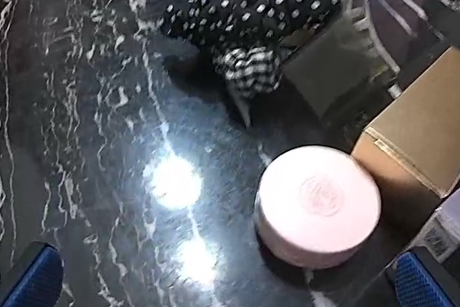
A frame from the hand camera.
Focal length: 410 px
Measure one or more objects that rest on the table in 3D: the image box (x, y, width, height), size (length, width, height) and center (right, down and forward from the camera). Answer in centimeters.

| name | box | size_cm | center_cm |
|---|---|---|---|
| pink round container | [256, 146, 125, 123] | [4.8, 4.7, 2.4] | [3.4, 2.6, 16.4] |

